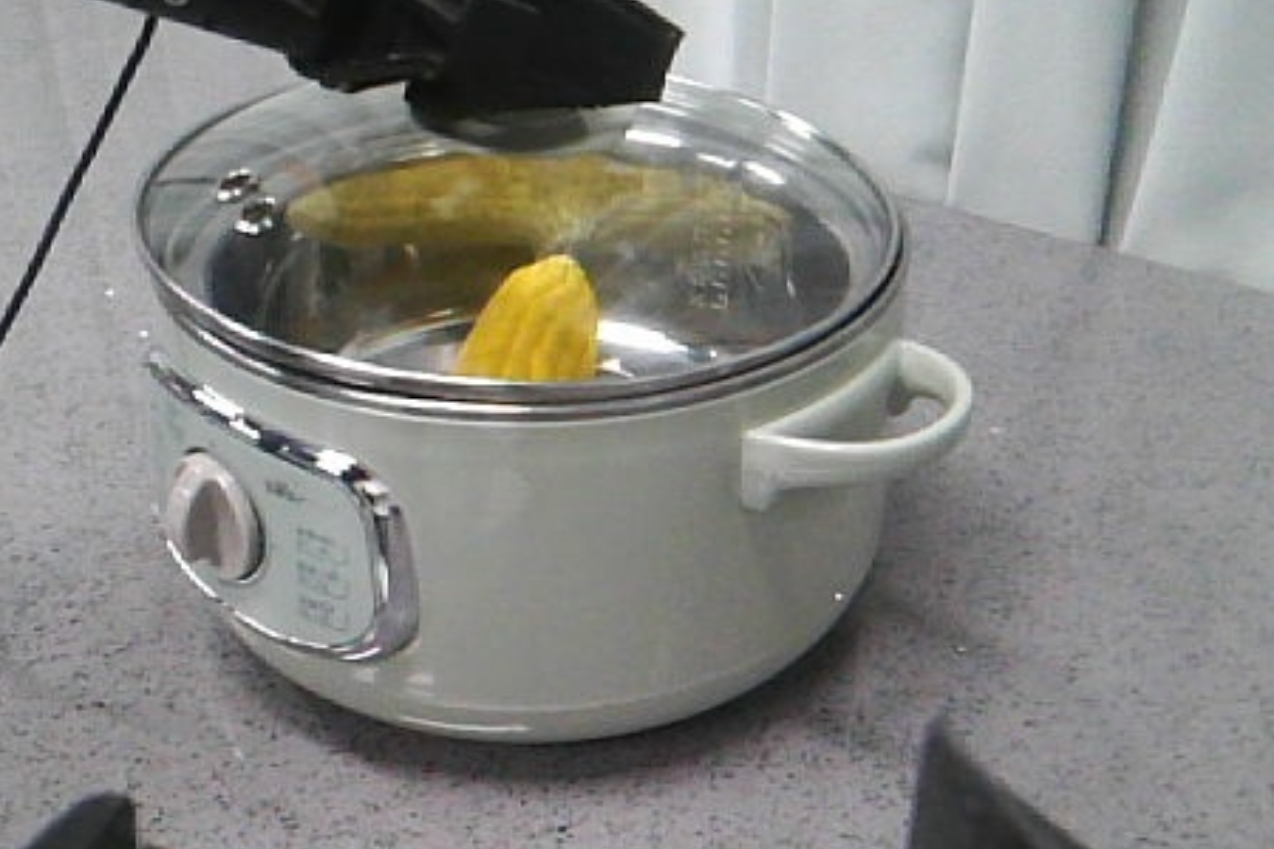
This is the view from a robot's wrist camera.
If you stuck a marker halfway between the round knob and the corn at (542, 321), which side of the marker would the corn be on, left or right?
Right.

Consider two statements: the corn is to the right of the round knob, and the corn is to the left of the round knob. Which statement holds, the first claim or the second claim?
The first claim.

